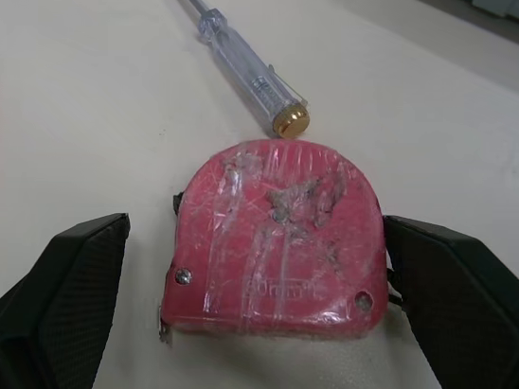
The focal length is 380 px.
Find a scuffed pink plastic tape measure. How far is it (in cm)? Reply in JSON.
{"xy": [277, 239], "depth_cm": 9.3}
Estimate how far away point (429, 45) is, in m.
0.136
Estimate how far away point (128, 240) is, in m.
0.112
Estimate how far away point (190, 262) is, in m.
0.091
